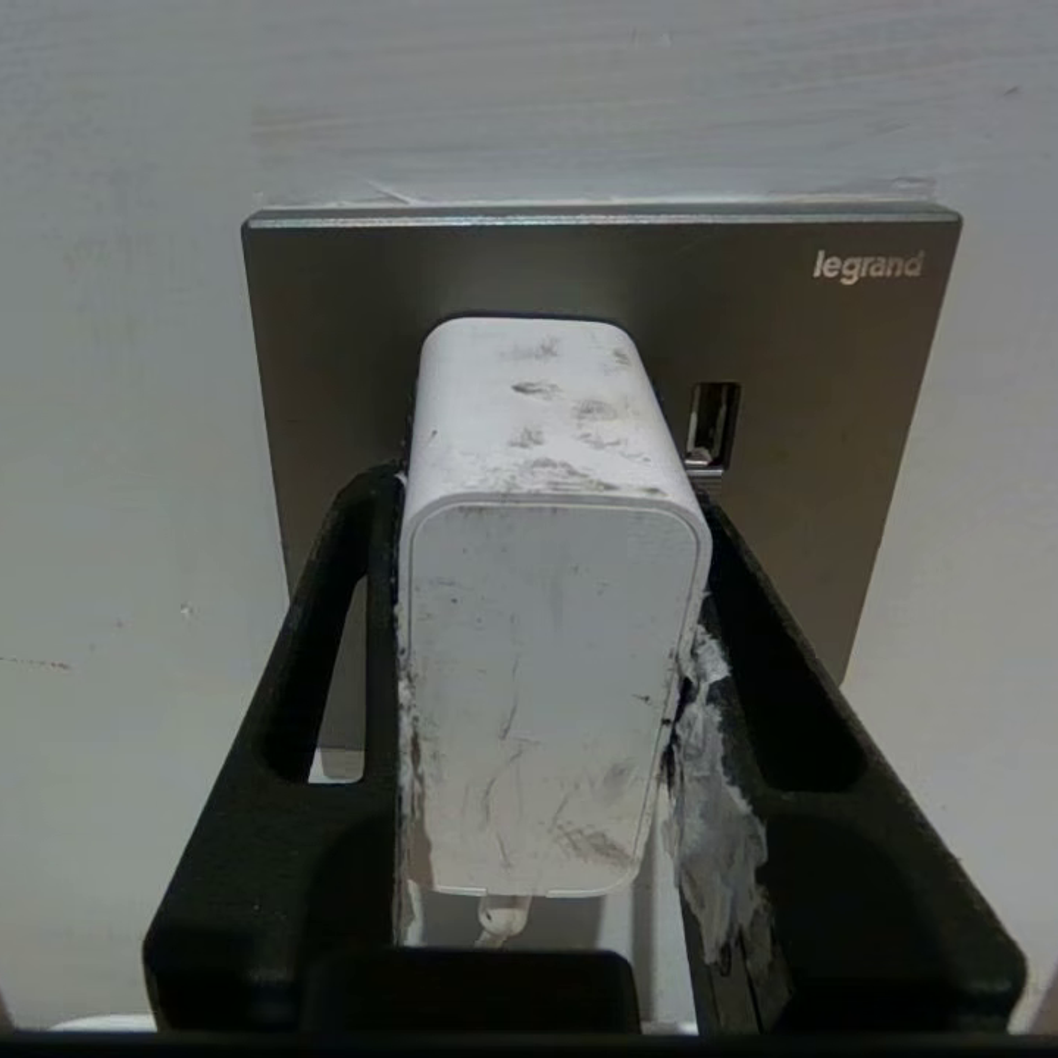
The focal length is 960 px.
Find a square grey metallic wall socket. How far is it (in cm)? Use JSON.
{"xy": [775, 299], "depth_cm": 11.4}
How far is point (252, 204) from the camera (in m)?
0.120
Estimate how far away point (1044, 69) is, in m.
0.109
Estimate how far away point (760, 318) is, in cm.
11.5
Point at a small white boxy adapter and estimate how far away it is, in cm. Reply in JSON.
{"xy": [553, 526], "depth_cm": 9.1}
